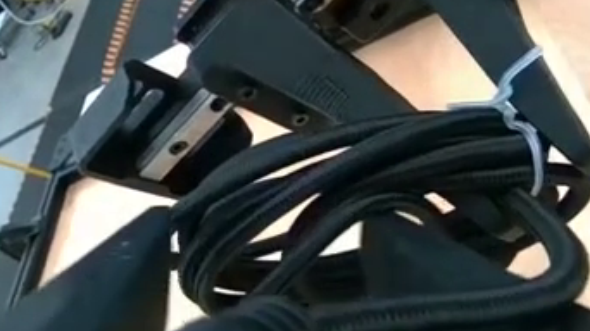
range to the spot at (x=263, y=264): 119 millimeters.
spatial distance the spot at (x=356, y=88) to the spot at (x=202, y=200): 49 millimeters.
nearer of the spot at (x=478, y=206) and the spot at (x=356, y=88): The spot at (x=478, y=206).
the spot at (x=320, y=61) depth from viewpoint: 135 millimeters.
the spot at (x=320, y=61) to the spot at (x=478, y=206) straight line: 50 millimeters.
